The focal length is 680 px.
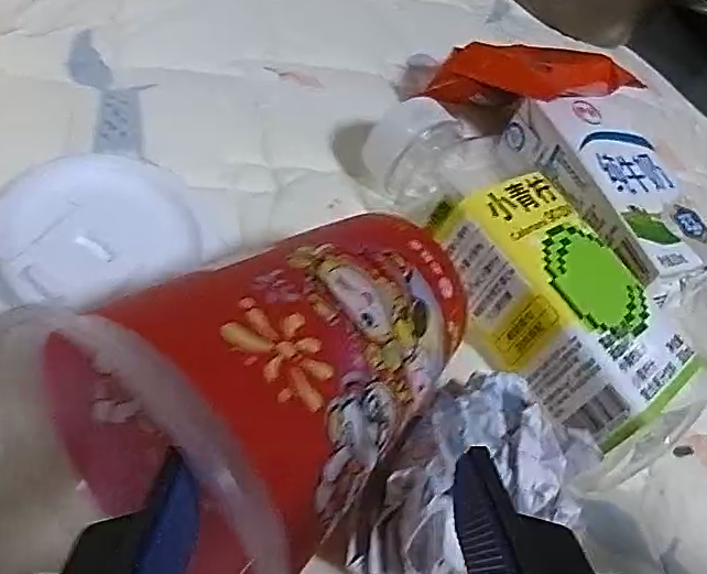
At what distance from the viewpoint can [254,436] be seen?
118 mm

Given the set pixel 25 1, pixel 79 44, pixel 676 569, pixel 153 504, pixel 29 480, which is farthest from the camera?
pixel 79 44

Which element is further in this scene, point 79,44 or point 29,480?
point 79,44

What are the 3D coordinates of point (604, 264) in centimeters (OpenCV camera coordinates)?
(9.2, -0.8, 23.8)

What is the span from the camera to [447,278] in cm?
18.8

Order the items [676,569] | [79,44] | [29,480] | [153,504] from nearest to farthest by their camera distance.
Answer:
[153,504] < [29,480] < [676,569] < [79,44]

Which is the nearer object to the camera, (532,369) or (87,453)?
(87,453)

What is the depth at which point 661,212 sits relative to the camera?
0.279m

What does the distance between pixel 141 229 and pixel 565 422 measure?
0.156 m

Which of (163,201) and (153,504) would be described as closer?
(153,504)

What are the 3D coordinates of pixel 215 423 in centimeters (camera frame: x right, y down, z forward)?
(-2.4, 2.4, 11.5)

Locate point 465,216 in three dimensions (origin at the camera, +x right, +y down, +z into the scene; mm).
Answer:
(39, -24, 233)

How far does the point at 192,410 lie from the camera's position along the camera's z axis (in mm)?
114

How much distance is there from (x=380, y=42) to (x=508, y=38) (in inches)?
4.37

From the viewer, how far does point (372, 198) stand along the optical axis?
28.1 centimetres

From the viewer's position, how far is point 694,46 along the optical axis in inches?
23.94

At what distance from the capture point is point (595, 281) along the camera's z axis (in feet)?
0.756

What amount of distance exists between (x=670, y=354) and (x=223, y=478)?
0.174 metres

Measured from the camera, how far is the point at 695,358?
226 mm

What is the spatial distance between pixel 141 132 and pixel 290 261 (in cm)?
13.2

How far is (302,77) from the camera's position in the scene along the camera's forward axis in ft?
1.035

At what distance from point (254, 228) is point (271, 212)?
0.039ft

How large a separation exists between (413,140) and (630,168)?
0.338 ft
